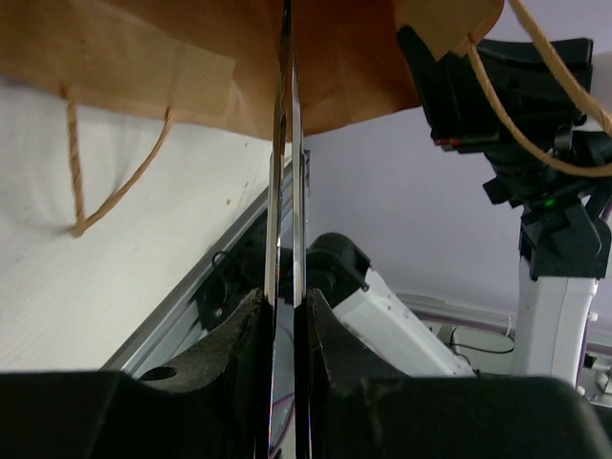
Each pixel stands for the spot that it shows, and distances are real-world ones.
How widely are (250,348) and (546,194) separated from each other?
13.14 inches

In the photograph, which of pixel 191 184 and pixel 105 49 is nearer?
pixel 105 49

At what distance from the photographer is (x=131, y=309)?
0.953 feet

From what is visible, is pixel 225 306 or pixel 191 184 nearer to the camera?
pixel 191 184

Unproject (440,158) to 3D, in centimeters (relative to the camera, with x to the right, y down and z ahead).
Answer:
(22.1, -12.8, 64.1)

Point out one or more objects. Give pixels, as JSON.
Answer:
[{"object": "tong blades", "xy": [297, 172]}]

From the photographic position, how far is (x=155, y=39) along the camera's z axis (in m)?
0.22

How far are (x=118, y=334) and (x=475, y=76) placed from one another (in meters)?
0.32

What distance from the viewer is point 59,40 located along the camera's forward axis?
18.6 centimetres

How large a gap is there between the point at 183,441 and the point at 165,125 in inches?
10.30

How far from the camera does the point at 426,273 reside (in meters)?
0.77

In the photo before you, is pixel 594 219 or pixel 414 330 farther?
pixel 414 330

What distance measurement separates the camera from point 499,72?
9.75 inches

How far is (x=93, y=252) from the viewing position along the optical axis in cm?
24.5

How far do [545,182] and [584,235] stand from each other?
0.06m

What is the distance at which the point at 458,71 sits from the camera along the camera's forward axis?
25.4cm

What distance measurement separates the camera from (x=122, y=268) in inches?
10.77

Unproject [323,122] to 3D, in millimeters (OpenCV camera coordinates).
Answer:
(10, -91, 311)
